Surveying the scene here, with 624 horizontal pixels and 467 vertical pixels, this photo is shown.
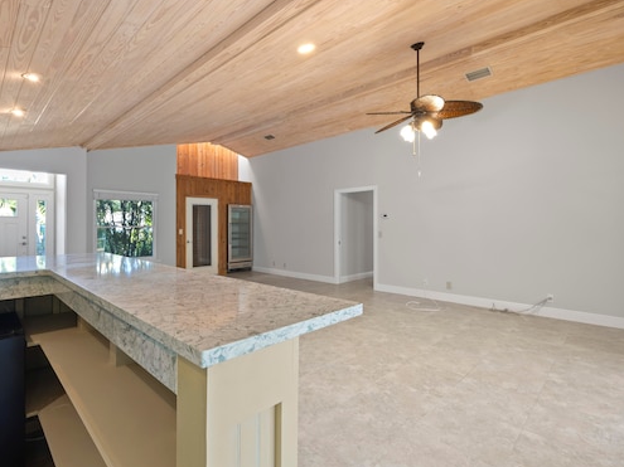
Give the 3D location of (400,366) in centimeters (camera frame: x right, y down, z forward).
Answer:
(77, 118, 303)

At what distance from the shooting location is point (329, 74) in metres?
3.99

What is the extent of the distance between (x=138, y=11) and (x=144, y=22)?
0.42 feet

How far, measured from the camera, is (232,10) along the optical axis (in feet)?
6.90

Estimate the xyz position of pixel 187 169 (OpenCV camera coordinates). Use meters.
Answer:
(-2.99, -1.53, 7.80)

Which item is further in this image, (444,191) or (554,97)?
(444,191)

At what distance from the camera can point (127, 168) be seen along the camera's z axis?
6468 mm

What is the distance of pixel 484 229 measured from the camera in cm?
519

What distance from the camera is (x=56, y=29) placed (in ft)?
5.33

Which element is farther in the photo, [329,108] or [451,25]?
[329,108]

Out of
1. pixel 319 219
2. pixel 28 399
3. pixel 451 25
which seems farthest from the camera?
pixel 319 219

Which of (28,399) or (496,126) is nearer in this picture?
(28,399)

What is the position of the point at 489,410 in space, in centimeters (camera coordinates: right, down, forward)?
(119, 120, 234)

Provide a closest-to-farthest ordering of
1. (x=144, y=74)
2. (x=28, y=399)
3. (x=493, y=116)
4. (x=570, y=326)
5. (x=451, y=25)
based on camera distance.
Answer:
1. (x=28, y=399)
2. (x=144, y=74)
3. (x=451, y=25)
4. (x=570, y=326)
5. (x=493, y=116)

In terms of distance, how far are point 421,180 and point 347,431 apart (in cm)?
461

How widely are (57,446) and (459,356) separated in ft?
10.2

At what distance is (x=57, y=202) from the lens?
19.1ft

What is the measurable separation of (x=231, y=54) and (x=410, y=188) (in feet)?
13.3

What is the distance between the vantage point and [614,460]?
190cm

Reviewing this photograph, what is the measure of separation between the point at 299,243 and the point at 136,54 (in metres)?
5.82

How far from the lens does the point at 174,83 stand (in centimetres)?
315

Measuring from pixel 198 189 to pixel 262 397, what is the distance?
7.73m

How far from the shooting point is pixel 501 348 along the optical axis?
3.51m
